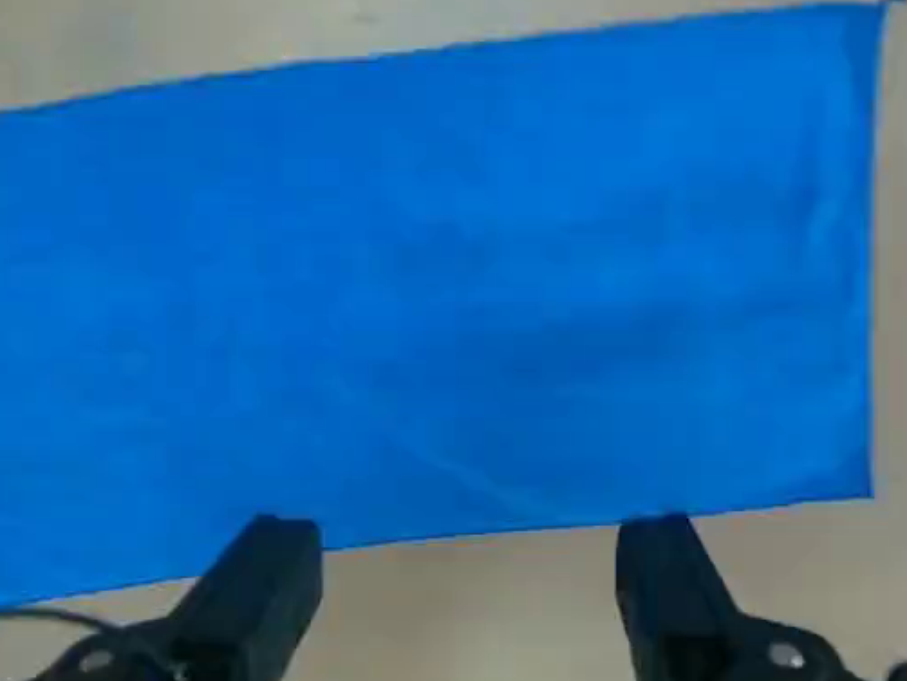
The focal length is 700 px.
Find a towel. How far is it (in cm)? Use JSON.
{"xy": [421, 266], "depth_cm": 46.2}
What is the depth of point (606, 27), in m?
0.428
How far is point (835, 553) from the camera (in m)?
0.535
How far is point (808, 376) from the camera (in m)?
0.492
